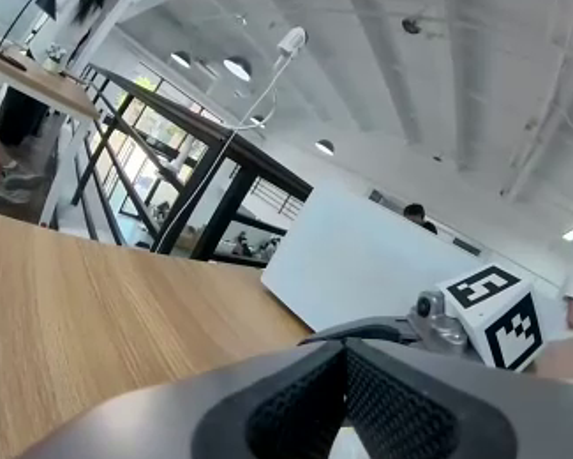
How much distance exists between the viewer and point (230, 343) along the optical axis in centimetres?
33.3

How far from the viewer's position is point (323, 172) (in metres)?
7.193

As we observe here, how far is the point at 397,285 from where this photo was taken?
0.384 metres

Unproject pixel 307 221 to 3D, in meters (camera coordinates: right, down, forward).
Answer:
(0.039, -0.015, 0.499)

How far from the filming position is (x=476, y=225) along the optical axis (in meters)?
4.945

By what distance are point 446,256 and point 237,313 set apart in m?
0.331

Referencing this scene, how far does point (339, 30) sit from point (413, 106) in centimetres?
214.6

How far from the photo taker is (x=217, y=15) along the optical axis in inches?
183.36

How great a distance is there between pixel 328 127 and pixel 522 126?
5.219 m

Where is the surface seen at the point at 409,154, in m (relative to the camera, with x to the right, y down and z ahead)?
(3.027, -1.853, 5.916)

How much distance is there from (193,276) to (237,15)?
19.226 ft

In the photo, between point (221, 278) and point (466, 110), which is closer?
point (221, 278)

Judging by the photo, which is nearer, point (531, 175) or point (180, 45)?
point (531, 175)

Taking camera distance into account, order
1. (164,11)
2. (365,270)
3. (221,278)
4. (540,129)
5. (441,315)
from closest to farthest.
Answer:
(441,315) → (365,270) → (221,278) → (540,129) → (164,11)

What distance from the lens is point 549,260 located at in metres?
3.915

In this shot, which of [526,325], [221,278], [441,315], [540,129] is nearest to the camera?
[526,325]

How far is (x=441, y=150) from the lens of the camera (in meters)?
5.330

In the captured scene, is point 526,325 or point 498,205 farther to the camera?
point 498,205

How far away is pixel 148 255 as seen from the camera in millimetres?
413

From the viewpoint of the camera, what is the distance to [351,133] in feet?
22.358

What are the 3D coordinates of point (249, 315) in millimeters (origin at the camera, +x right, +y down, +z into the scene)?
(-61, 137, 425)

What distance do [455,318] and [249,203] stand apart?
28.241 feet

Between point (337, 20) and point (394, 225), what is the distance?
4.488 meters
